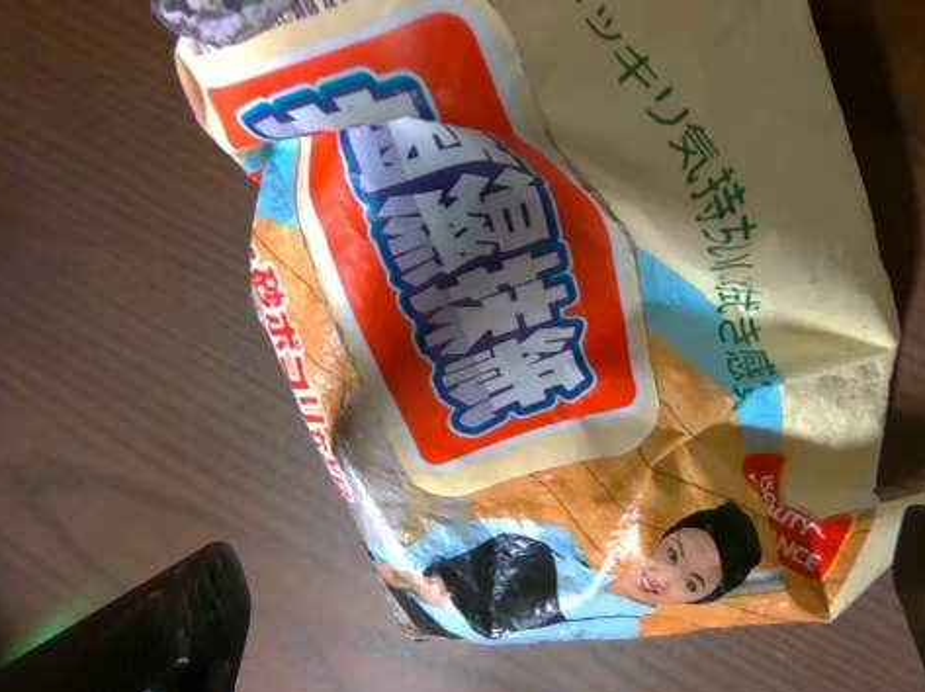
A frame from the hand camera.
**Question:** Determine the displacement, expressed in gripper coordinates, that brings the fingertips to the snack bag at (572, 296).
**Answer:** 0.3 cm to the right, 3.7 cm up, 2.4 cm forward

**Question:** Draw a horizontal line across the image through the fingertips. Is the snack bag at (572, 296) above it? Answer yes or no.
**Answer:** yes

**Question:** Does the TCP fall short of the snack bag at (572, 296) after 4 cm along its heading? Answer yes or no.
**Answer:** no

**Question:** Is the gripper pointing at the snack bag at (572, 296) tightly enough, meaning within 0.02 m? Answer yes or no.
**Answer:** no

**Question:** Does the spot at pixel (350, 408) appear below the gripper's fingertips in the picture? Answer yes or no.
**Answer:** no

